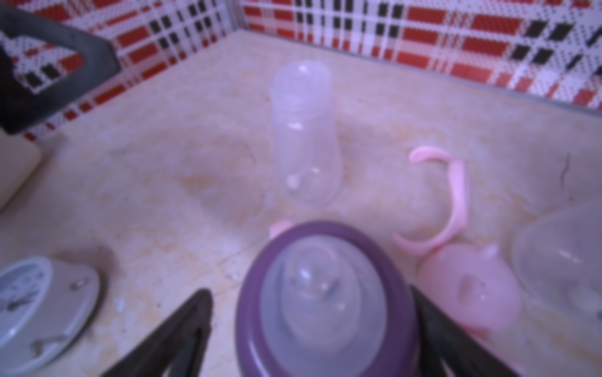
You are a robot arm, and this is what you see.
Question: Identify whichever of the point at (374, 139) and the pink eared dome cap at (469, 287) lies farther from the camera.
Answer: The point at (374, 139).

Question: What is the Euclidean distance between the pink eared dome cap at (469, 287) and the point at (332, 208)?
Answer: Approximately 143 mm.

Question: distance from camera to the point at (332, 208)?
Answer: Approximately 261 mm.

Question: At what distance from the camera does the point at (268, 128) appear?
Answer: Approximately 359 mm.

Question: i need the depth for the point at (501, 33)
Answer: Approximately 366 mm.

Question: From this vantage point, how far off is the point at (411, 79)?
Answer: Approximately 408 mm.

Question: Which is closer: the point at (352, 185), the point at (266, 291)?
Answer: The point at (266, 291).

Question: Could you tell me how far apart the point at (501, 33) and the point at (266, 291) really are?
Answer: Approximately 540 mm.

